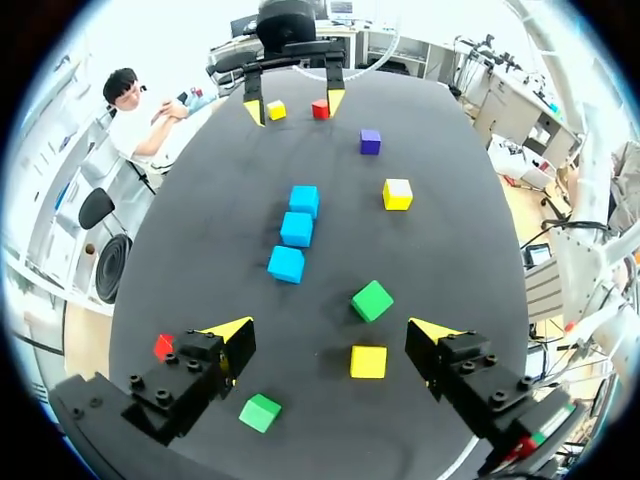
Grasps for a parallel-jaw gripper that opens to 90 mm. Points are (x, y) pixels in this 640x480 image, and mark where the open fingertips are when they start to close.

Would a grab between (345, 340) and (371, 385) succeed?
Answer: Yes

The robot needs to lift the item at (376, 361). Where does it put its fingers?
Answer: [[339, 359], [391, 359]]

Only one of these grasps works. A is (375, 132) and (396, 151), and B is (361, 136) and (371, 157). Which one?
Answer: B

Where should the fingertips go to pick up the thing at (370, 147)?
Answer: [[353, 145], [383, 147]]

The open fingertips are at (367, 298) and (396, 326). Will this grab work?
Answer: No

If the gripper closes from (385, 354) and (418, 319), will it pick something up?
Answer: No

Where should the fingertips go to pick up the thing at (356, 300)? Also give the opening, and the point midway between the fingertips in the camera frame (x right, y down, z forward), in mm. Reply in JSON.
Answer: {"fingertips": [[350, 319], [387, 288]], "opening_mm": 53, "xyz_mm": [43, 63, 216]}

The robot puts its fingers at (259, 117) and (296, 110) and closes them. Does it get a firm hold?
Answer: Yes

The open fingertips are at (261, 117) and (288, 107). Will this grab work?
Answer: Yes

